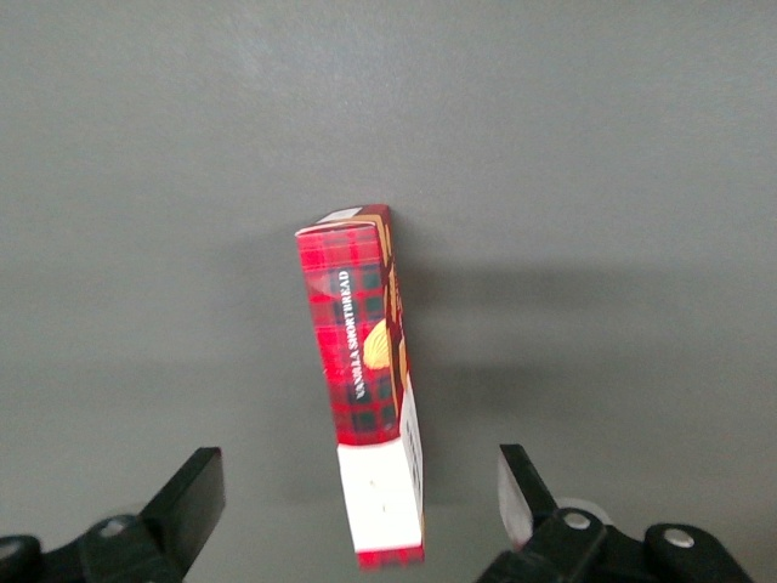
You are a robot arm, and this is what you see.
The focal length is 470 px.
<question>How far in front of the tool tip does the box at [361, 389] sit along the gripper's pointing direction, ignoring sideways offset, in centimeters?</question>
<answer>8.1 cm.</answer>
